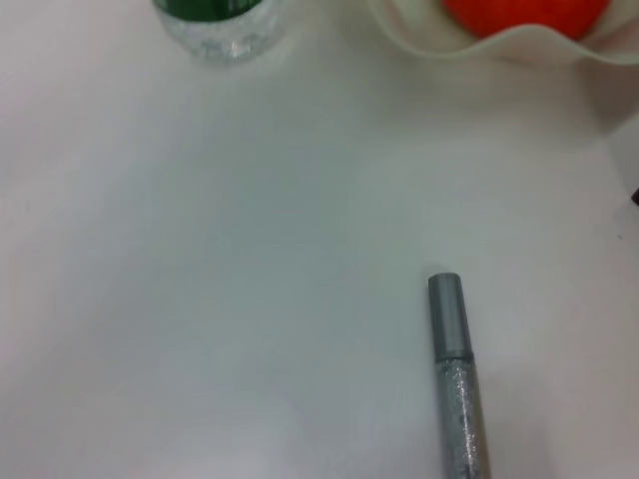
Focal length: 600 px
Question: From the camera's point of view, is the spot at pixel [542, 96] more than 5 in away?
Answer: Yes.

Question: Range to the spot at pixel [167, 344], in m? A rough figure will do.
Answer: About 0.23 m from the camera.

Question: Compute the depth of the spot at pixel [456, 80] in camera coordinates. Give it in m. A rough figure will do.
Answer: That's 0.27 m.

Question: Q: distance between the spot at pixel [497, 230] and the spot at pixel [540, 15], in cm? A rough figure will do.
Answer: That's roughly 9 cm.

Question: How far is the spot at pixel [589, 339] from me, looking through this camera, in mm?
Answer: The camera is 224 mm from the spot at pixel [589, 339].

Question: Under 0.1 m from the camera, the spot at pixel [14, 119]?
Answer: No.

